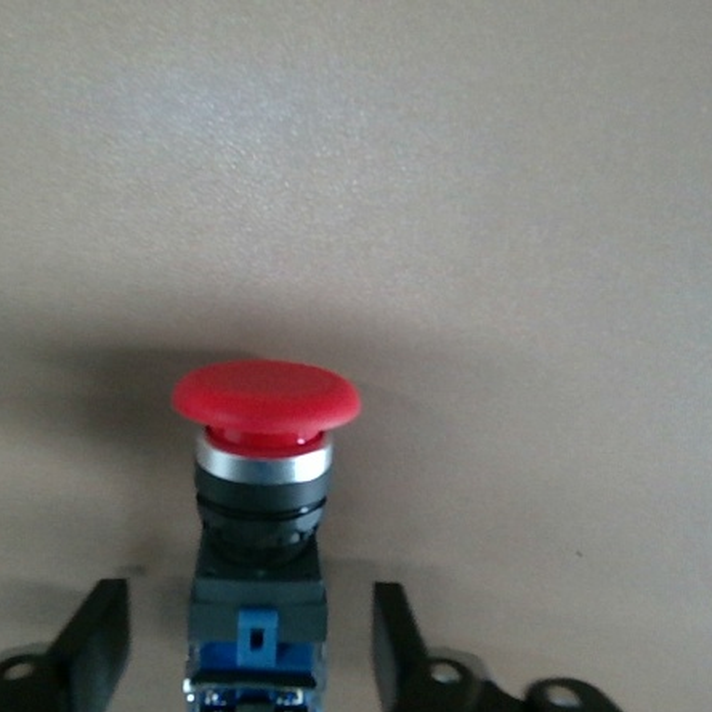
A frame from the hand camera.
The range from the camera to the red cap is 12.1 centimetres.
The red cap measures 3.7 centimetres across.
